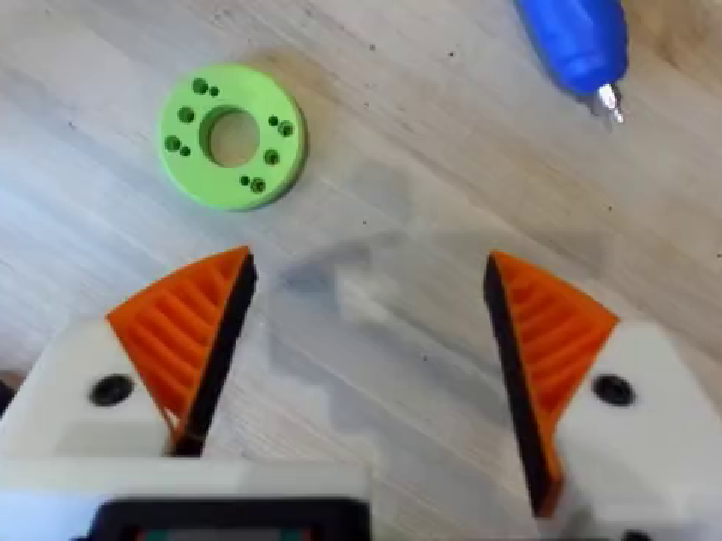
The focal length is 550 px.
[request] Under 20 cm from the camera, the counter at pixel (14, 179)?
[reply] no
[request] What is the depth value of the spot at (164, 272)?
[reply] approximately 36 cm
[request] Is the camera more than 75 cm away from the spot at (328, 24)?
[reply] no
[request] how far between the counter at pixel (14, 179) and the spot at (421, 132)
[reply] approximately 26 cm
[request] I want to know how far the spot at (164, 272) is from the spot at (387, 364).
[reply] approximately 16 cm
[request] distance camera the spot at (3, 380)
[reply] approximately 36 cm
